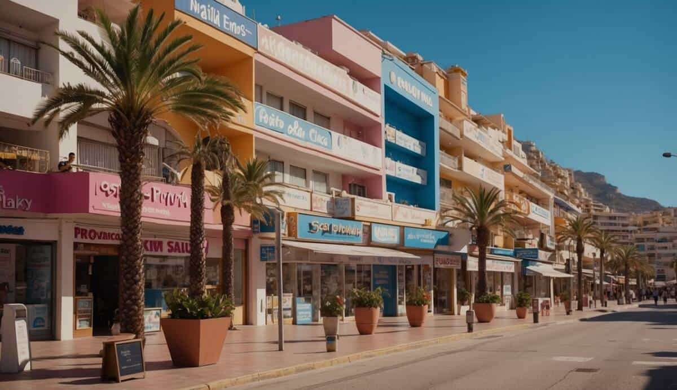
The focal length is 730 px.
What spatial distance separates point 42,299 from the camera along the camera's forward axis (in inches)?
886

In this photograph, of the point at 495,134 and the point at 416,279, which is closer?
the point at 416,279

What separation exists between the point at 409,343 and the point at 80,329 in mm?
10553

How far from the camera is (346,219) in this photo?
35188mm

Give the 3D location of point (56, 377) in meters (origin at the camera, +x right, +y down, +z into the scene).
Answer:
(-5.47, 3.54, 14.09)

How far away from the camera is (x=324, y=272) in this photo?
35.3 metres

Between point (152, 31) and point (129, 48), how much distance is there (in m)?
0.85

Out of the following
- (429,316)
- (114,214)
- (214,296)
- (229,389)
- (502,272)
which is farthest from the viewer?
(502,272)

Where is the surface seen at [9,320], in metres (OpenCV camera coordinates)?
(-6.62, 2.52, 14.63)

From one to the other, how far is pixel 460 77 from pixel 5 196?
42301 mm

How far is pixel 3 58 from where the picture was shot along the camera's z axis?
22.4 metres

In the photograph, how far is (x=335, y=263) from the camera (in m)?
35.9

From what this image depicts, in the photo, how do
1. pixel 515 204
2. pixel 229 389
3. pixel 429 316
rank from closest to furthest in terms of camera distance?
1. pixel 229 389
2. pixel 429 316
3. pixel 515 204

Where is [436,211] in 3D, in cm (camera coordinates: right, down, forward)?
(620, 104, 4609)

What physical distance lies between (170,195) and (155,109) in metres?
7.41

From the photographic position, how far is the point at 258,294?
30.6m

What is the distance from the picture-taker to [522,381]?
46.5ft

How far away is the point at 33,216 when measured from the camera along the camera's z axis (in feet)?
72.0

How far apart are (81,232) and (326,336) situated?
29.7ft

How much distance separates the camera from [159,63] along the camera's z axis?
17500 mm

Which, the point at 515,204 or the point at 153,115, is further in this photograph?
the point at 515,204

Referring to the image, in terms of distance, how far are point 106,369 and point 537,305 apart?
86.1ft

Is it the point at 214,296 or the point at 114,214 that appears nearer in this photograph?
the point at 214,296
